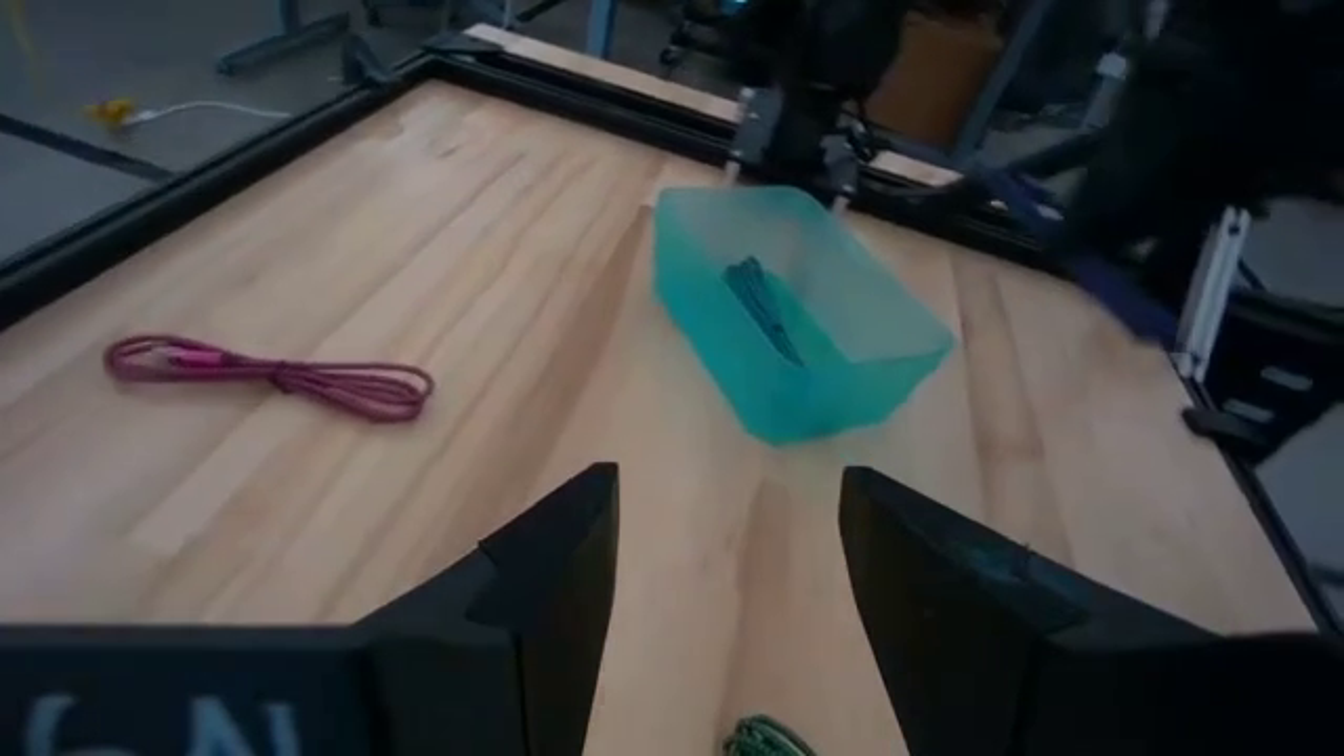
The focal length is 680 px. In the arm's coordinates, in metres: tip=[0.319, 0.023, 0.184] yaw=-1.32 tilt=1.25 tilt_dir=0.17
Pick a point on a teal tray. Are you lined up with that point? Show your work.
Teal tray: pixel (883, 366)
Spot straight below the gripper: below the picture
Offset right in the picture ≈ 0.136 m
Offset up in the picture ≈ 0.229 m
Picture right, in the arm's axes = (cos(yaw), sin(yaw)) = (cos(-1.32), sin(-1.32)) = (0.248, -0.969)
Picture up, in the arm's axes = (-sin(yaw), cos(yaw)) = (0.969, 0.248)
Move = offset right × picture right + offset up × picture up = 0.136 × (0.248, -0.969) + 0.229 × (0.969, 0.248) = (0.256, -0.075) m
Goal = tip + move = (0.319, 0.023) + (0.256, -0.075) = (0.575, -0.052) m
Length of the move = √(0.256² + (-0.075)²) = 0.267 m
Lined up (within 0.02 m)? 0.267 ≥ 0.02, so no
